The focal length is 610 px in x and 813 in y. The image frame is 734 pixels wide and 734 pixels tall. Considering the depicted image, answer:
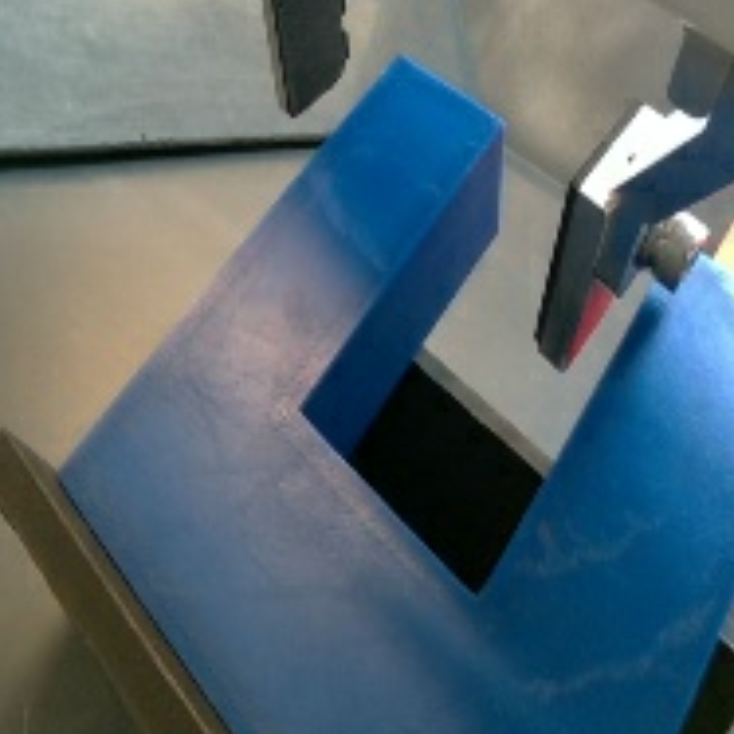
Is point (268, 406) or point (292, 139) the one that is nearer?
point (268, 406)

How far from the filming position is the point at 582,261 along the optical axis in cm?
10.9

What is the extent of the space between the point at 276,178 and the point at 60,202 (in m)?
0.115

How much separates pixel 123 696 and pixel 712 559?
88 mm

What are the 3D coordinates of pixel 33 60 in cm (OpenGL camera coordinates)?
(-13.6, 9.4, -24.9)

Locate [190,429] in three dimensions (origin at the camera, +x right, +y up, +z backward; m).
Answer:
(-0.032, -0.008, -0.113)

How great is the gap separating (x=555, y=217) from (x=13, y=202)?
0.358m

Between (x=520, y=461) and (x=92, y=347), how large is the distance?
5.20 inches

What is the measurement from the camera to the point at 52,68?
0.254 meters

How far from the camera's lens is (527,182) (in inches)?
19.55

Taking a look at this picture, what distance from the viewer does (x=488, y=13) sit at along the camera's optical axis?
54.8 cm

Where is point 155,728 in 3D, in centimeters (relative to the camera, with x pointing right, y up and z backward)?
(-2.9, -3.7, -8.6)

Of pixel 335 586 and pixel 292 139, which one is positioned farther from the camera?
pixel 292 139

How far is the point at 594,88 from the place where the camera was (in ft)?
1.669

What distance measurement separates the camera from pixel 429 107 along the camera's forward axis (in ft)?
0.437

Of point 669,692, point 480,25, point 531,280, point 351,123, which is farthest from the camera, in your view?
point 480,25

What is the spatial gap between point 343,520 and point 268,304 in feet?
0.120

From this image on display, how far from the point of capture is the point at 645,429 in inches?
3.98

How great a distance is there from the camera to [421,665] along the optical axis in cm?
9.3

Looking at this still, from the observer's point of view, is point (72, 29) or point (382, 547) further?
point (72, 29)

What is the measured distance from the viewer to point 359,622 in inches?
3.81

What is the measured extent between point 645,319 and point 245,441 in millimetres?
76

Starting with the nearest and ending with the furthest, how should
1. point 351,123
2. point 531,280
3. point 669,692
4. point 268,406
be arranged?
point 669,692 < point 268,406 < point 351,123 < point 531,280
